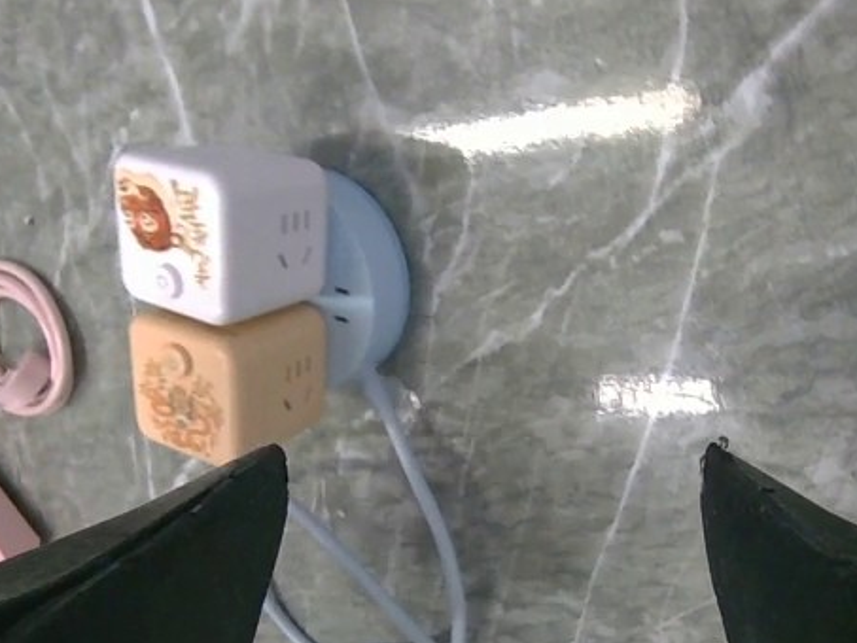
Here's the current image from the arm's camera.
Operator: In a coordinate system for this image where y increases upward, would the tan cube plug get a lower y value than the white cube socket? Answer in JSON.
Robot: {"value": "yes"}
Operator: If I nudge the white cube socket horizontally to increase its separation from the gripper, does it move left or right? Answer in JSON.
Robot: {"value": "left"}
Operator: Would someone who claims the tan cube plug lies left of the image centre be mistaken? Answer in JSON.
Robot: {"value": "no"}
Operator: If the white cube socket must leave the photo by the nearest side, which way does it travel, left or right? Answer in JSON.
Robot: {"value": "left"}
